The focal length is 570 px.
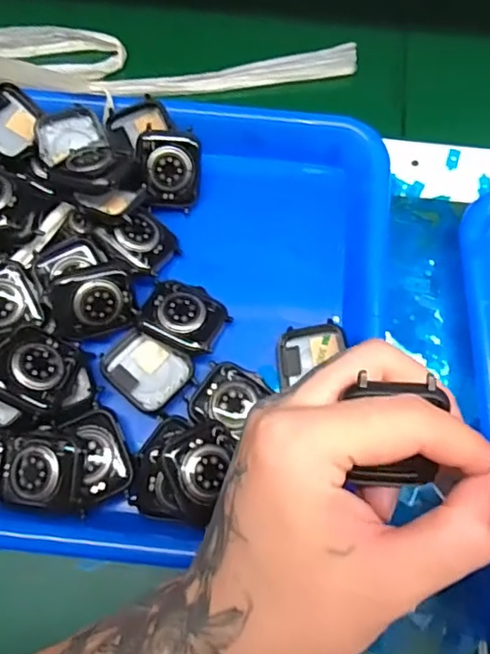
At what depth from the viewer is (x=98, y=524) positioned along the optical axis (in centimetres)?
27.7

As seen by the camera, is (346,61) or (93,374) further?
(346,61)

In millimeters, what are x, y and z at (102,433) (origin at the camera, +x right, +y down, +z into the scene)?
(-70, 53, 284)

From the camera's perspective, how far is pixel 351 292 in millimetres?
311

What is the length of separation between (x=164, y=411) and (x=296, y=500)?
0.136 m

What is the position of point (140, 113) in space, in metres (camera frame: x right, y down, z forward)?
(-0.061, -0.125, 0.328)

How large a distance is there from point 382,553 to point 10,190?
25.6 centimetres

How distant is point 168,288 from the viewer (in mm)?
312

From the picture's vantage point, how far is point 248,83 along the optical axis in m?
0.375

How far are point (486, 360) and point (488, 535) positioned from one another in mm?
131

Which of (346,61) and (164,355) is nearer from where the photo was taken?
(164,355)

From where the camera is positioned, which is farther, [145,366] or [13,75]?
[13,75]

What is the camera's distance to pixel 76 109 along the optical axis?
12.81 inches

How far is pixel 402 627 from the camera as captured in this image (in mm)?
274

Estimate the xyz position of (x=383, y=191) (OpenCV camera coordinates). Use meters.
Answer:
(0.078, -0.077, 0.315)

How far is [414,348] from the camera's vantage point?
0.315 meters

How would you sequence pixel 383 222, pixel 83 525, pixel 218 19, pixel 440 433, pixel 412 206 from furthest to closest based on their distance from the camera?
pixel 218 19 > pixel 412 206 > pixel 383 222 > pixel 83 525 > pixel 440 433

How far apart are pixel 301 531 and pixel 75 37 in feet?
1.181

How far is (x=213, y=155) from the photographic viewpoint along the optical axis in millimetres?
331

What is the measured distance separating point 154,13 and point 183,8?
0.071m

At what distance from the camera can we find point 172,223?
0.333m

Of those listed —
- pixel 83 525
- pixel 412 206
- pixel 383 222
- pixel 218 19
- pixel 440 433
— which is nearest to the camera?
pixel 440 433
